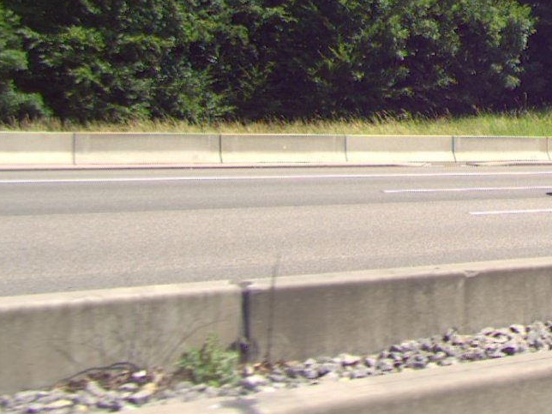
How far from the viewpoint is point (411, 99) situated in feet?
127

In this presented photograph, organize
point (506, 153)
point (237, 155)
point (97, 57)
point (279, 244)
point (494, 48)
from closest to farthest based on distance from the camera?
point (279, 244) → point (237, 155) → point (506, 153) → point (97, 57) → point (494, 48)

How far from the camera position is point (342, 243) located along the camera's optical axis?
9651 mm

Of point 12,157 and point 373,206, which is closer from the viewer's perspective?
point 373,206

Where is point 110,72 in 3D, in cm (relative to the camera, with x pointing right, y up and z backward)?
(-595, 483, -3318)

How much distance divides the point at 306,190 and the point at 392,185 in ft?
6.50

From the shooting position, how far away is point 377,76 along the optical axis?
3672 cm

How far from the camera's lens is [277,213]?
12.1 m

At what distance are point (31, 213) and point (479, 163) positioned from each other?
13.9 meters

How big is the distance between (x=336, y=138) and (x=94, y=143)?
248 inches

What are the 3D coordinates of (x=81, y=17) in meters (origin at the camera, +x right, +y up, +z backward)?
(-7.42, 7.21, -35.37)

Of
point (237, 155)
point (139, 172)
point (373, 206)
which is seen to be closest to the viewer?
point (373, 206)

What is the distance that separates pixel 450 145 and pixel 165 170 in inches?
368

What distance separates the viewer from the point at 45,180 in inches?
690

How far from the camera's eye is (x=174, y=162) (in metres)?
22.2

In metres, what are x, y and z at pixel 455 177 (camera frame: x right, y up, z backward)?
(3.94, 0.59, -18.42)

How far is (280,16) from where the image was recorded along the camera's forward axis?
3686 centimetres

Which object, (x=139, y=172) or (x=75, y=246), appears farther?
(x=139, y=172)

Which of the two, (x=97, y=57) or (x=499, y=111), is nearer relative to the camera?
(x=97, y=57)

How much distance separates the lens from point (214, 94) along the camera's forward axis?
36298 millimetres

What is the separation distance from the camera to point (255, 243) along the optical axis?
9.67 metres

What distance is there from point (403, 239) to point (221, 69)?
92.2 ft

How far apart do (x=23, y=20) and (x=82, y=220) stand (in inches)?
1019
